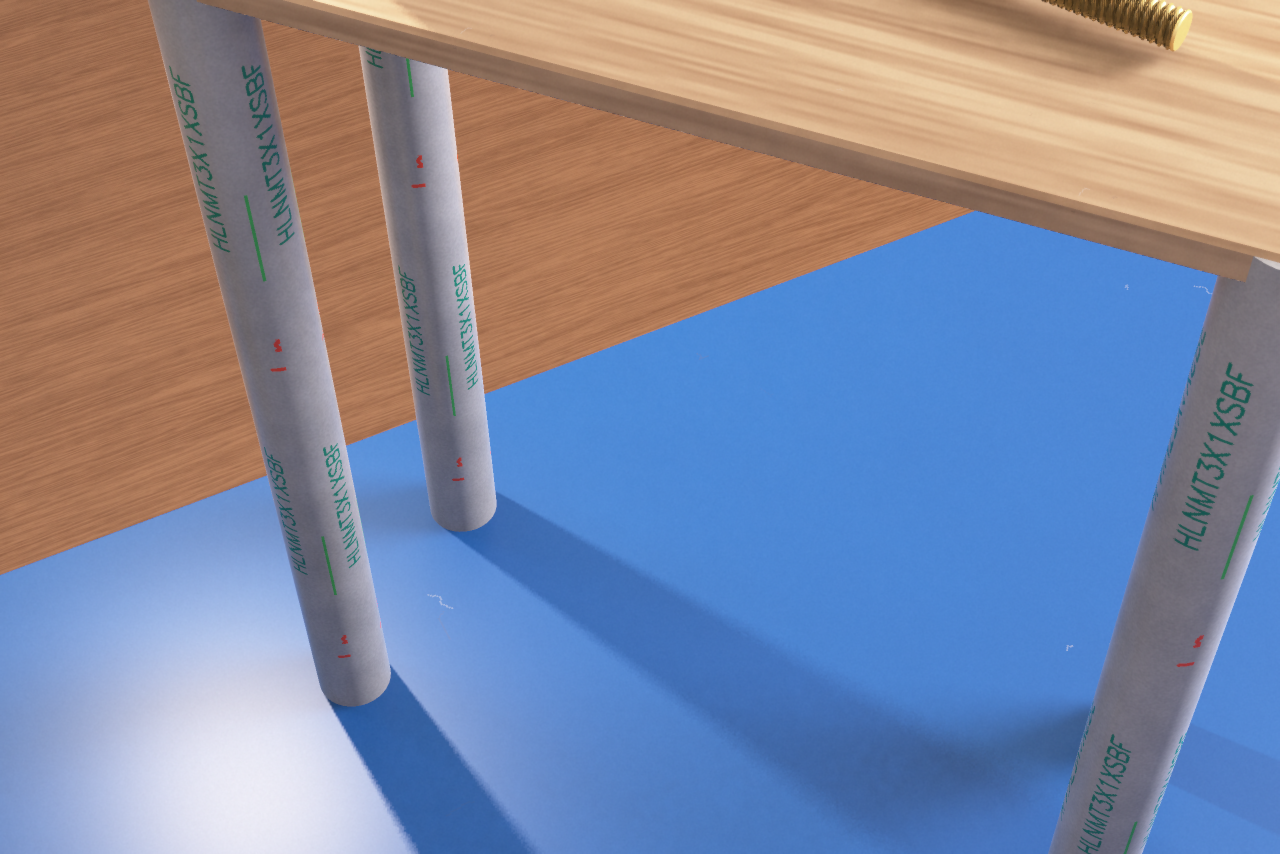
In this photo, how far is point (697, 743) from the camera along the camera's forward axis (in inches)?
21.60

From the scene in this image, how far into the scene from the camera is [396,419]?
179.3 cm

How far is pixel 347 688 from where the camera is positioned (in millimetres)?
552

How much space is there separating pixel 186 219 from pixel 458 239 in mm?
1536

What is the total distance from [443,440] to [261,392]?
0.380 feet

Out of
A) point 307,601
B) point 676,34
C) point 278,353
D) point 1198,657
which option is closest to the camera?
point 676,34

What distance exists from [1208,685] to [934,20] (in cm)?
27.9

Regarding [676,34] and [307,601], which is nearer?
[676,34]

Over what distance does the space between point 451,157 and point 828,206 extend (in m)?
1.51

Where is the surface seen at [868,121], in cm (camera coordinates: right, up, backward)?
(4.0, 5.4, -33.5)

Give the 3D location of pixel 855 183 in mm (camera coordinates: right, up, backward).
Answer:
(226, 256, -2004)

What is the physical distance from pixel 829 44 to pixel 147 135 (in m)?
1.83

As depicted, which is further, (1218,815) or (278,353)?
(1218,815)

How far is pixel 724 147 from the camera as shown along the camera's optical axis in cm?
204.5

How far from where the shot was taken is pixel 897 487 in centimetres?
61.1

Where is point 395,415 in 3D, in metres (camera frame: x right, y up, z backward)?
(-0.230, 0.011, -1.796)

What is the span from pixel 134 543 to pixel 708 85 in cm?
32.5

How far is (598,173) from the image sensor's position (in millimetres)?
2021

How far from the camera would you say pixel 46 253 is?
195.1cm

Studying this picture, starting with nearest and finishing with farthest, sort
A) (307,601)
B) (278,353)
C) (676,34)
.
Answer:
(676,34) → (278,353) → (307,601)

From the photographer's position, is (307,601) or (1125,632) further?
(307,601)

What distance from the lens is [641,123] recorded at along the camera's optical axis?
2074 mm

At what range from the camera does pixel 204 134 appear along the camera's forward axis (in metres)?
0.40
